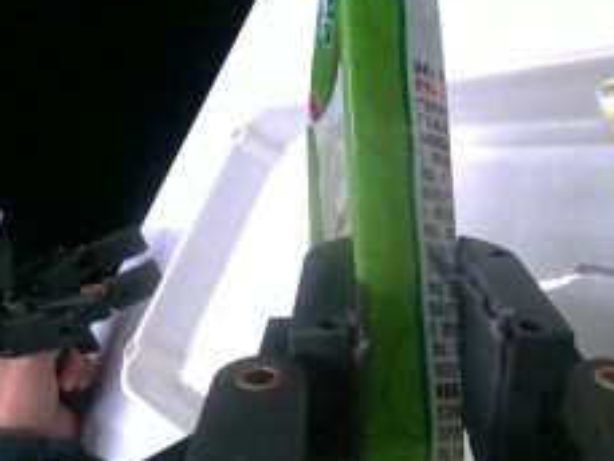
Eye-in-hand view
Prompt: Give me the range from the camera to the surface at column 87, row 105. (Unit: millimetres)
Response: I'd estimate 1142 millimetres.

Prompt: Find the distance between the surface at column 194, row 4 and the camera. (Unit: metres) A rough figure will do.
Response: Close to 1.27 metres.

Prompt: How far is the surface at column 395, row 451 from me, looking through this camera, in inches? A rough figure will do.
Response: 3 inches or so.

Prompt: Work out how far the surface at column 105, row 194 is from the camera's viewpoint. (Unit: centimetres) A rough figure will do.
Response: About 116 centimetres.

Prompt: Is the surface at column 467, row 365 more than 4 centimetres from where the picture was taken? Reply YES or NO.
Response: YES

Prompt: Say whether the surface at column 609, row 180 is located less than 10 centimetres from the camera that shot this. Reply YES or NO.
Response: NO

